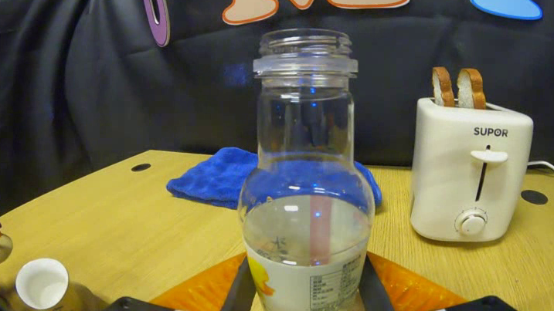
Measured from the camera, the toaster @ (471, 175) is 0.175 meters away.
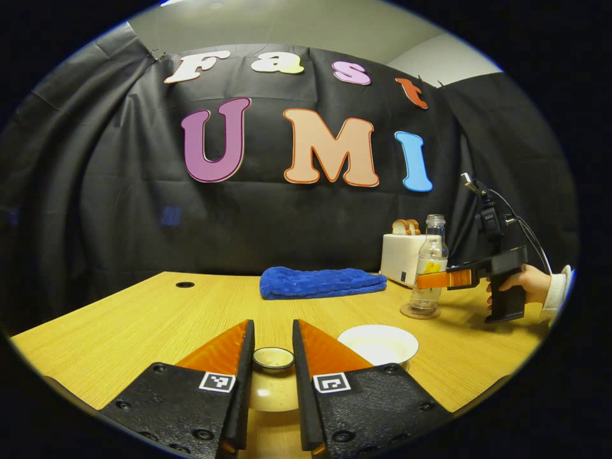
Measured from the camera, the surface at (371, 243) is 0.695 meters away.
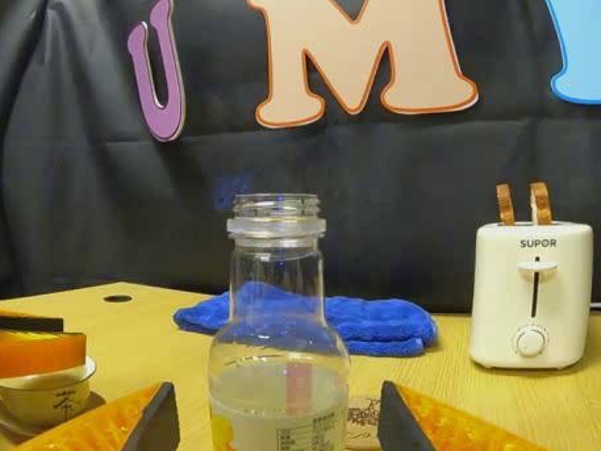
Measured from the camera, the teacup @ (46, 399) is 0.230 meters away.
